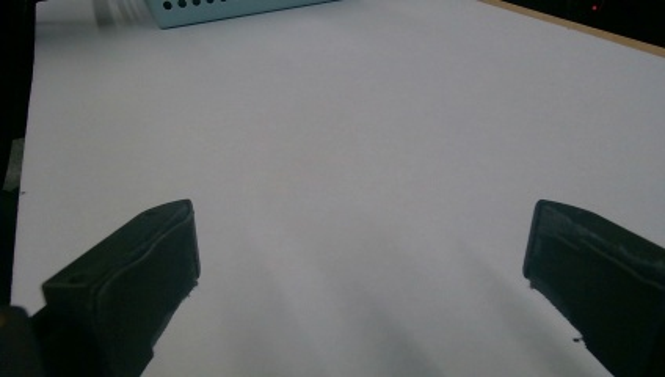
Which is more close to camera, the point at <581, 302> or the point at <232, 208>? Return JSON. -> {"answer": "point at <581, 302>"}
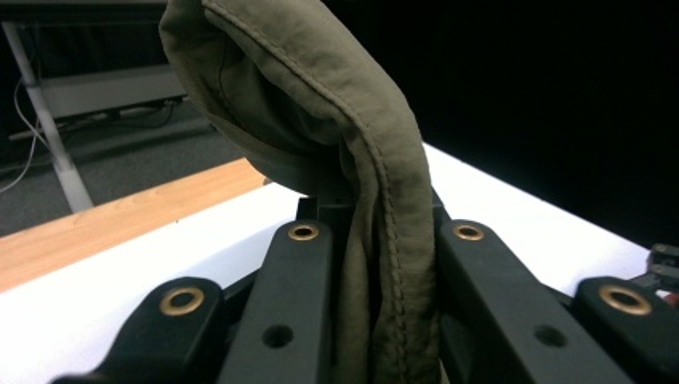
Which is more close to camera, the point at <79, 362> or the point at <160, 79>? Return JSON. -> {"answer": "point at <79, 362>"}
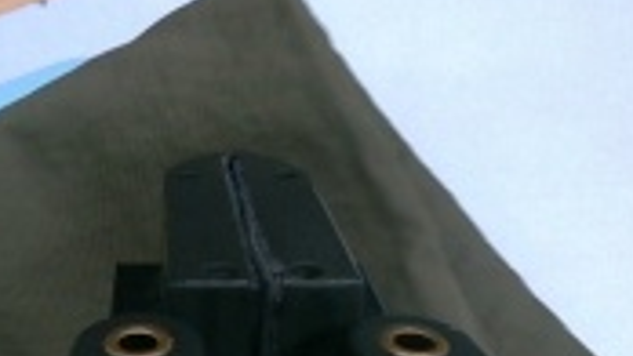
Which is more close to camera, the point at <201, 325> or the point at <471, 78>? Return JSON. -> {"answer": "point at <201, 325>"}
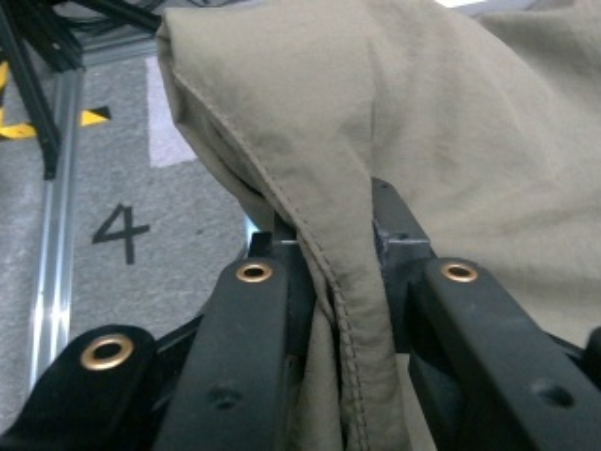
Which is more close to camera, the point at <408, 254> or the point at <173, 179>? Return JSON. -> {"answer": "point at <408, 254>"}
